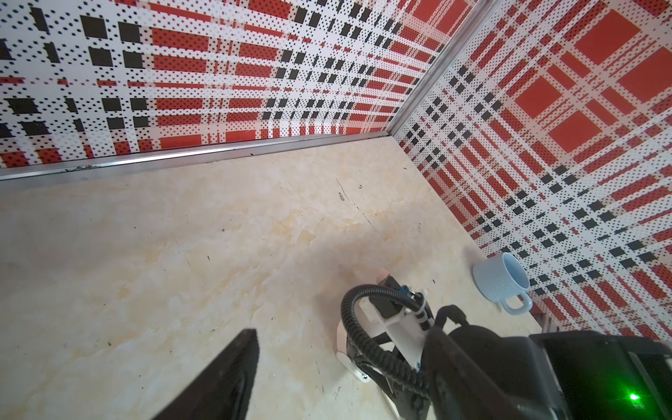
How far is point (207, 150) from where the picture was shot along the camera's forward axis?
46.7 centimetres

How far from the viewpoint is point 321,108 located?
61.8cm

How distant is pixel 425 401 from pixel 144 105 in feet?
1.762

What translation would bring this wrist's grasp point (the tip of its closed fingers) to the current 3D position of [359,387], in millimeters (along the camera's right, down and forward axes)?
(29, 204, 264)

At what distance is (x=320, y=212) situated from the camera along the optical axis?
19.78 inches

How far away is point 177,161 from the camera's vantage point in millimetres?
420

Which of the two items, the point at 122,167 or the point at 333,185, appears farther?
the point at 333,185

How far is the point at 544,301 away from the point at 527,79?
1.958 feet

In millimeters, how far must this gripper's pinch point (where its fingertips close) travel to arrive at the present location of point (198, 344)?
290

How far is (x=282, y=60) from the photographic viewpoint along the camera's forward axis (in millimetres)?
442

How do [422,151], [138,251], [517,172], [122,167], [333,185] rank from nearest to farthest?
1. [138,251]
2. [122,167]
3. [333,185]
4. [517,172]
5. [422,151]

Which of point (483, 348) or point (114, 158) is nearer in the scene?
point (483, 348)

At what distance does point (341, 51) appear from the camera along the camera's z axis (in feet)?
1.659

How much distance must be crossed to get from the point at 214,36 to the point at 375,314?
42.0cm

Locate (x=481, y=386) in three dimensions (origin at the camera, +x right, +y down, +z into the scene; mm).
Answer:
(38, 46, 65)

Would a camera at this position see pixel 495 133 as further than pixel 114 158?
Yes

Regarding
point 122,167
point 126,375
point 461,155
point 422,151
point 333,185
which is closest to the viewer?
point 126,375

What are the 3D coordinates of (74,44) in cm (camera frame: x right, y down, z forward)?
(-30.0, -17.1, 26.6)

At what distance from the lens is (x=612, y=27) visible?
0.498 metres

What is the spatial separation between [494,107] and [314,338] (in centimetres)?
73.1

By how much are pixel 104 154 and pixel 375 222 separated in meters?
0.511

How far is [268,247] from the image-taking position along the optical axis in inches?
16.00

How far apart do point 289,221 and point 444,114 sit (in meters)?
0.621

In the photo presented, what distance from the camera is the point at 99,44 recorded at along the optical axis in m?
0.278

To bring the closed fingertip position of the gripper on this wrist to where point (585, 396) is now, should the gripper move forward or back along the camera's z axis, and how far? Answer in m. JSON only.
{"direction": "forward", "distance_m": 0.092}

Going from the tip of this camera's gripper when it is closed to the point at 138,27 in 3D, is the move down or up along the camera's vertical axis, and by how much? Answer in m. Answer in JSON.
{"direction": "up", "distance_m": 0.255}

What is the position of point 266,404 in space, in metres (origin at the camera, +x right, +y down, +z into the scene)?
(-0.093, 0.231, 0.297)
